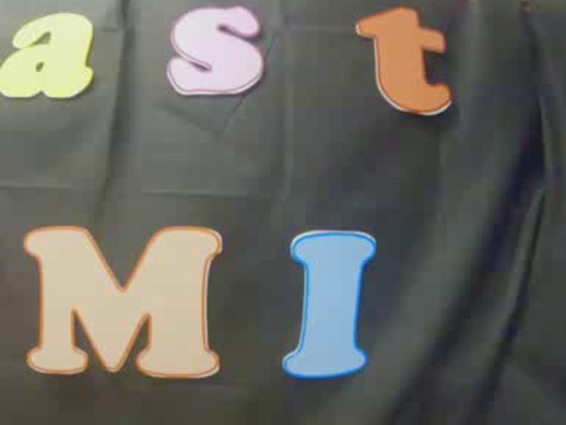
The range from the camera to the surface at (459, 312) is 88 cm.
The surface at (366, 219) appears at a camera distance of 88 cm.
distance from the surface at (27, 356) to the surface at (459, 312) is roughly 85 cm
